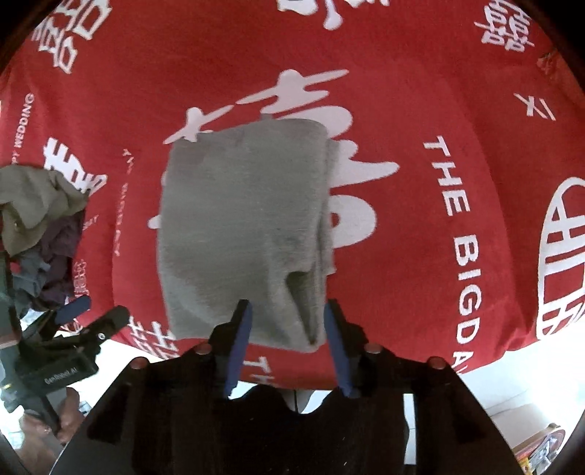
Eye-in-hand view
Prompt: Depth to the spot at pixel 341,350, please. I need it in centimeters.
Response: 8.5 cm

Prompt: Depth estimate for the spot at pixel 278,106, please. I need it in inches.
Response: 10.9 in

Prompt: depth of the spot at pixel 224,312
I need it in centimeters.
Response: 21.3 cm

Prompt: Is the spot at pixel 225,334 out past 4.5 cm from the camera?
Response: yes

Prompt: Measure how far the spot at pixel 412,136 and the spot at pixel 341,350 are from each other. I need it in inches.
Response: 9.5 in

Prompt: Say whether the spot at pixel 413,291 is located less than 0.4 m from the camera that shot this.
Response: yes

